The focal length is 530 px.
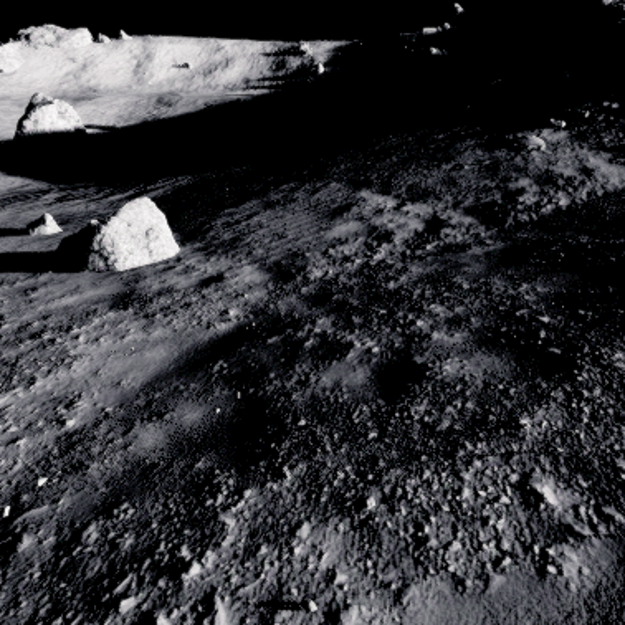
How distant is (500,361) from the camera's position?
393cm

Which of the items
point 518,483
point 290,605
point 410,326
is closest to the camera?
point 290,605

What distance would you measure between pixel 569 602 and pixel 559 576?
12cm

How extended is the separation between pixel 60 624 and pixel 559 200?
9785mm

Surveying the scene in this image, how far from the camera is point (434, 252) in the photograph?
7705 mm

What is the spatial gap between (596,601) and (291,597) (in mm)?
1209

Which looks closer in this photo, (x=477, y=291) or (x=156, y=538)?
(x=156, y=538)

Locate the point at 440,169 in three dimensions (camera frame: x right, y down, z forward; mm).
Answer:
(2974, -3320, 12187)

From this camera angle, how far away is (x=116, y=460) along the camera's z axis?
348cm

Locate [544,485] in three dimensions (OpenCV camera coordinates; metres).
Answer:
(1.17, 0.86, 2.67)

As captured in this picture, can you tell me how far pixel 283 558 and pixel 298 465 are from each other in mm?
700

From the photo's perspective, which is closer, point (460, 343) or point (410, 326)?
point (460, 343)

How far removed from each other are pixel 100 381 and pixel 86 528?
2.01 m

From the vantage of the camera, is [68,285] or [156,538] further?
[68,285]

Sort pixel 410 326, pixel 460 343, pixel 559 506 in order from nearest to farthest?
pixel 559 506 → pixel 460 343 → pixel 410 326

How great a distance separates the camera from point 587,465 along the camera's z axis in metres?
2.76

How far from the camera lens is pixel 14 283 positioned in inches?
321

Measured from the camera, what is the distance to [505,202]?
9.73m

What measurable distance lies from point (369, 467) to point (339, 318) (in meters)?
2.56

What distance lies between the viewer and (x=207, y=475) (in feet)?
10.3

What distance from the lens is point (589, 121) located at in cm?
1390

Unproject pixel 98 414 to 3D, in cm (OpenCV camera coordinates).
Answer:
(-168, 79, 416)

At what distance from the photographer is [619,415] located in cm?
310
